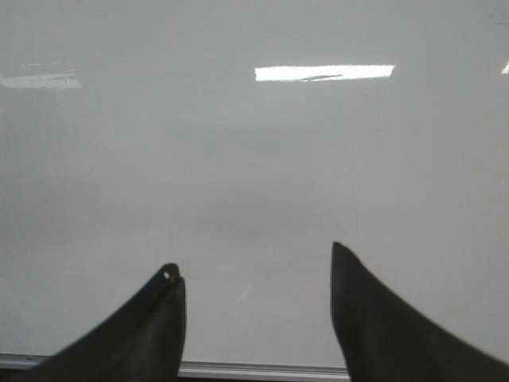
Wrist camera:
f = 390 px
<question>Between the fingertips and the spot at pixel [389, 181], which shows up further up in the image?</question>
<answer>The spot at pixel [389, 181].</answer>
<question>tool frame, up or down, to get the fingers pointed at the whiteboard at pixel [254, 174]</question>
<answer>Down.</answer>
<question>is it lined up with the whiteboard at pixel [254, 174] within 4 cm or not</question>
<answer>No.</answer>
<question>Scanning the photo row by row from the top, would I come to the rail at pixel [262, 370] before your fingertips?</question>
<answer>No.</answer>
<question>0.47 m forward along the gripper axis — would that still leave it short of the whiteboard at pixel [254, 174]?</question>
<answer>No.</answer>
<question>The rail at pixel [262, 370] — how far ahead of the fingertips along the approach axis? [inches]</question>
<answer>8.6 in.</answer>
